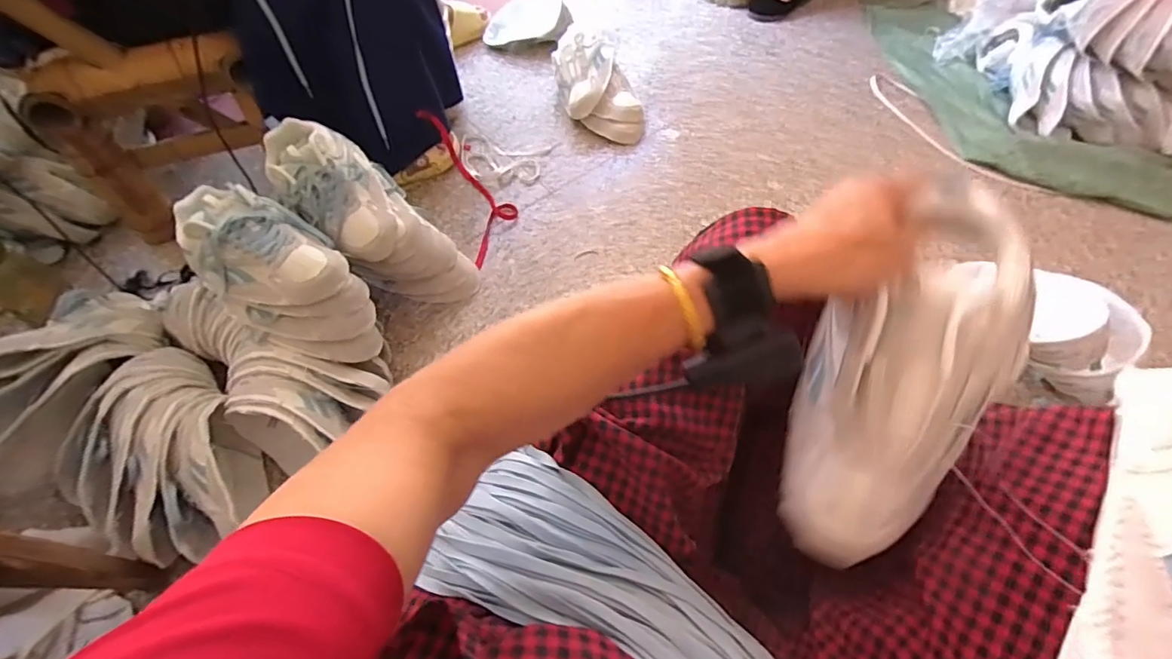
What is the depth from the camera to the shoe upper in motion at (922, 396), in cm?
34.9
